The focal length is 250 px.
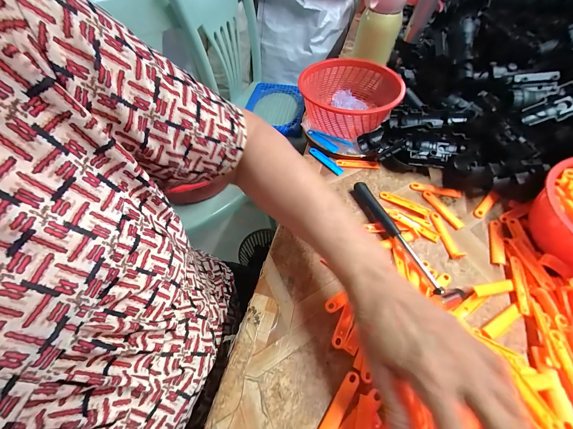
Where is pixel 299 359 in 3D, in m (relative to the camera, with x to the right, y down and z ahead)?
(0.014, 0.158, 0.269)

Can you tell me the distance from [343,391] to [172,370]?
0.563ft

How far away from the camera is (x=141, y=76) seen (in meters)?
0.182

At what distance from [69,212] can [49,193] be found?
0.052 feet

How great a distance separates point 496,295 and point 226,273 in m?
0.393

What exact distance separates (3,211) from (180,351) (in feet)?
0.646

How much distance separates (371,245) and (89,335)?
23.2cm

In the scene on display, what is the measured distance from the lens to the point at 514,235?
1.160 feet

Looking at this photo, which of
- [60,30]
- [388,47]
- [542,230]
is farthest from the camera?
[388,47]

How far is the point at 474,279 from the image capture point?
0.329 m

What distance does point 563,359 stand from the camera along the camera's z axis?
0.846 feet

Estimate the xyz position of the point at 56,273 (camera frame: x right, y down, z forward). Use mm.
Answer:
(-147, 38, 158)

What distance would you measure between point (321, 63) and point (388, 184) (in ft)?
0.872

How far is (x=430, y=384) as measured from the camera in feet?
0.543

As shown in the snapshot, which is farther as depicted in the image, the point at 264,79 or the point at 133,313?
the point at 264,79

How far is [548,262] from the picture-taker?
317 mm

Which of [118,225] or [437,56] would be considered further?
[437,56]

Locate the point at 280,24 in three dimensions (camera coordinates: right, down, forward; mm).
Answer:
(-23, -742, 965)

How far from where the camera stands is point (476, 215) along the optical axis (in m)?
0.384

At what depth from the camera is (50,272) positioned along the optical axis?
6.13 inches

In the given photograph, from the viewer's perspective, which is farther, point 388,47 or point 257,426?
point 388,47

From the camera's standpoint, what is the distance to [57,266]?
159 mm

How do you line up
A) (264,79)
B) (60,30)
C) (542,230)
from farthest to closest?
(264,79) → (542,230) → (60,30)
